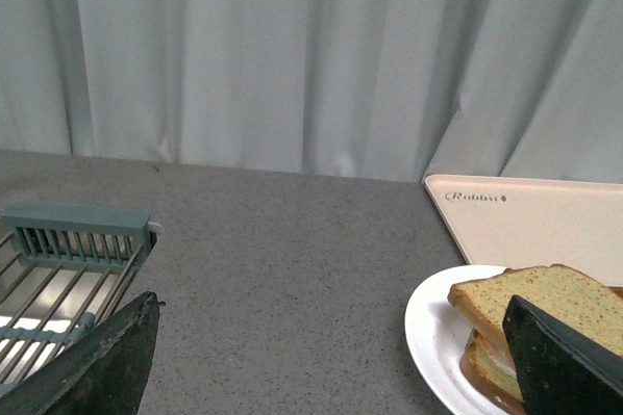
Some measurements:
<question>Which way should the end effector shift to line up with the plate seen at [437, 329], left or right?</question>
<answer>Right, judging by the image.</answer>
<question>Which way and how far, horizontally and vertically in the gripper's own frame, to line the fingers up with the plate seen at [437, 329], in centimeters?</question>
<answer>You'd move 13.3 cm to the right and 21.0 cm down.</answer>
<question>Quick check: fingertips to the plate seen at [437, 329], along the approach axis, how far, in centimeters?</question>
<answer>I'd say 21.9 cm.</answer>
